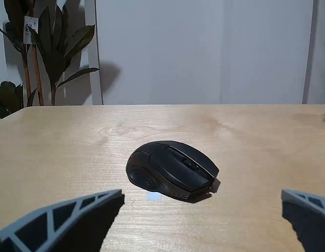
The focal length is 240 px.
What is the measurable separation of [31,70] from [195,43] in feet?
3.10

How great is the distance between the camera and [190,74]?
60.49 inches

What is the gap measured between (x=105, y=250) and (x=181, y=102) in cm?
144.5

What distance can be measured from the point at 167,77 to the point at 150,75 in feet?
0.36

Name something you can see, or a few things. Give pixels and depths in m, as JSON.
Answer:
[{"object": "mouse", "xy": [172, 170], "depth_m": 0.237}]

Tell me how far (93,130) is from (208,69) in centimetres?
121.4

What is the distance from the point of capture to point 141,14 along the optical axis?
1.44m

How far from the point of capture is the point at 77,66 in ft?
4.49

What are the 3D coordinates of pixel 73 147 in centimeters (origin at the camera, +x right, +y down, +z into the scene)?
(-13.5, 3.3, 37.4)

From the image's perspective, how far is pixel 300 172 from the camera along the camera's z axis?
0.872 ft

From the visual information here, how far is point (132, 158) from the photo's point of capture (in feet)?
0.90

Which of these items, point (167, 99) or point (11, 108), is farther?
point (167, 99)

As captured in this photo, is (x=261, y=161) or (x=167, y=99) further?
(x=167, y=99)

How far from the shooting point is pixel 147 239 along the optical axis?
190 mm

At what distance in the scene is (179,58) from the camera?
150.8 cm

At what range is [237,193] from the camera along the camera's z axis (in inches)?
9.37

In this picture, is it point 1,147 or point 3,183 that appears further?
point 1,147

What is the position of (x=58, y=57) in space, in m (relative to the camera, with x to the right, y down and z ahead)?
(-0.499, -0.325, 1.163)
